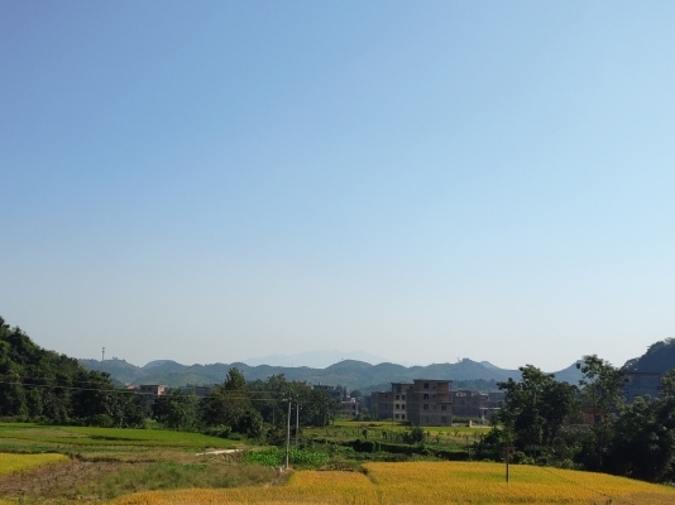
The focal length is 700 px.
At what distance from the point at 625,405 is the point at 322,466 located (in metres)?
28.5

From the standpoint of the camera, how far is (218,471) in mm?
35787

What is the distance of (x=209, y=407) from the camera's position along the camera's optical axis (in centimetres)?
7866

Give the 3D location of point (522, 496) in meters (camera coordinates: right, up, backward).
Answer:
(8.00, -10.63, -29.99)

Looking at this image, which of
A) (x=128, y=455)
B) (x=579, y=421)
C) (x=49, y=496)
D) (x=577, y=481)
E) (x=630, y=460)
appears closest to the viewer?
(x=49, y=496)

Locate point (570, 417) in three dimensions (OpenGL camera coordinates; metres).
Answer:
(23.49, -16.78, -70.43)

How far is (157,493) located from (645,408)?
4201 cm

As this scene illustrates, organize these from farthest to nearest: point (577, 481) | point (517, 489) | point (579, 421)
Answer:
point (579, 421) → point (577, 481) → point (517, 489)

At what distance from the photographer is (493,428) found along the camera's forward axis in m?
68.9

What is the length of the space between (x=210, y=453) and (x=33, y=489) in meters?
22.2

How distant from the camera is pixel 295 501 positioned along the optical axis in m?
26.5

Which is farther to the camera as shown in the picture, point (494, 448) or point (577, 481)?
point (494, 448)

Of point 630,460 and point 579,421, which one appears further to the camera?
point 579,421

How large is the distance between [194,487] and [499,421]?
41591 millimetres

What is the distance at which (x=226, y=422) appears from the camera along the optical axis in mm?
77726

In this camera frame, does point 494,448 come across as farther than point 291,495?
Yes

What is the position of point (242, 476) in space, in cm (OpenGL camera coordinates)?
(-481, -1136, -3483)

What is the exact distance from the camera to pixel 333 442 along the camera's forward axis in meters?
67.3

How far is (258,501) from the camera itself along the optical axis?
26.0m

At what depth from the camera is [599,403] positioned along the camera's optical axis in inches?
2606

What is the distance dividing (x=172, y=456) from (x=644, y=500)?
1164 inches

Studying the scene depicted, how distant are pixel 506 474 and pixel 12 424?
50736mm

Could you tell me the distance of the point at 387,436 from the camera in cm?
7012
